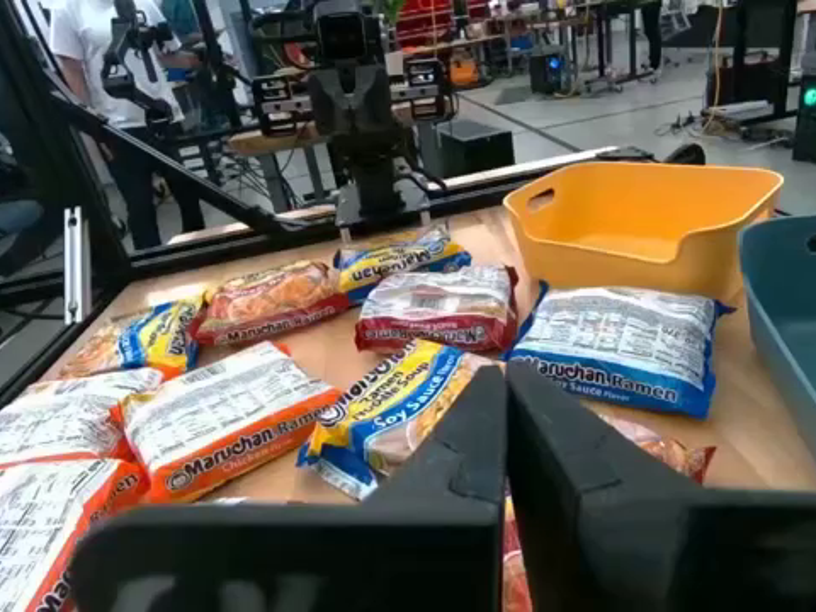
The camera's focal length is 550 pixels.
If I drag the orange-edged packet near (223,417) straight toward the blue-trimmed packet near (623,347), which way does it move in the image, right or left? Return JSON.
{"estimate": "right"}
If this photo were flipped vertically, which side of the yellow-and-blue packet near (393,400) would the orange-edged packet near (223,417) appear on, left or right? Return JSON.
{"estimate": "left"}
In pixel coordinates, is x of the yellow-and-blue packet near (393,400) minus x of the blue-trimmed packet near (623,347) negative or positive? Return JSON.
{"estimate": "negative"}
